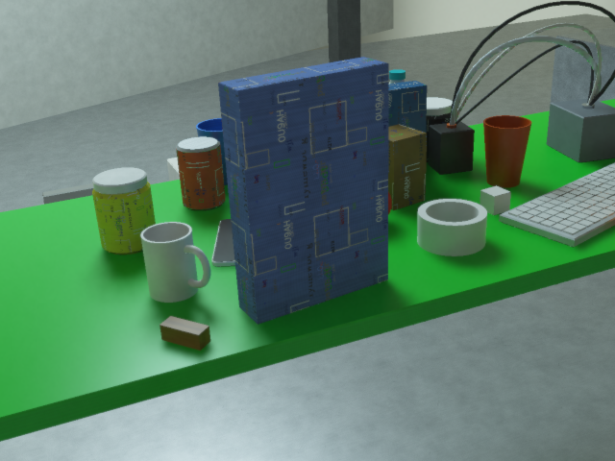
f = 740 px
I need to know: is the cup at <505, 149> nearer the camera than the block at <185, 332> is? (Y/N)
N

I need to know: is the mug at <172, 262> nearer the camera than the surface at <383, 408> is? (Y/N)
Y

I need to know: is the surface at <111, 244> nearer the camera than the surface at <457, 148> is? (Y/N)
Y

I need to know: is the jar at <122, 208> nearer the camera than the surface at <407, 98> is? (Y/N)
Y

